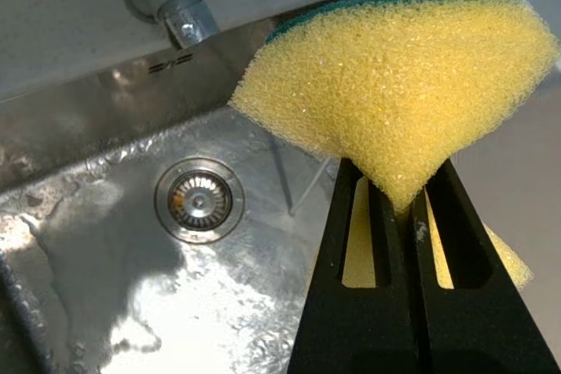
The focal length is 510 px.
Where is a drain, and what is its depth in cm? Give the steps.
Location: (201, 195)
Endpoints: (155, 200), (243, 200)
Apparent span = 243 − 155 = 88 px
True span ≈ 10.7 cm
Depth = focal length × true span ÷ apparent span = 510 × 10.7 ÷ 88 = 62.0 cm
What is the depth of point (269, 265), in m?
0.659
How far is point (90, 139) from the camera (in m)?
0.579
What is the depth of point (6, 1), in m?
0.440
